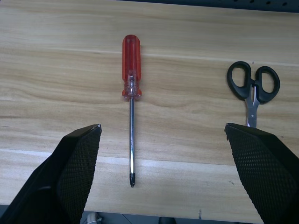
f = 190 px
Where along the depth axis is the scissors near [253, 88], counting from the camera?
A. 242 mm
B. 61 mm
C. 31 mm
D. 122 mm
A.
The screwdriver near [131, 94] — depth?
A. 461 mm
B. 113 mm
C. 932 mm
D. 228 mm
D.
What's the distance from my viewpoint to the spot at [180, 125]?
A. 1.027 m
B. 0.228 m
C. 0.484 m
B.
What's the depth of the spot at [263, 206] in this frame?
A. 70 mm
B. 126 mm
A.
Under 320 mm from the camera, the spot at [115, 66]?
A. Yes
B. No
A.
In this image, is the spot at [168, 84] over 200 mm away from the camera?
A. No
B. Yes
B.
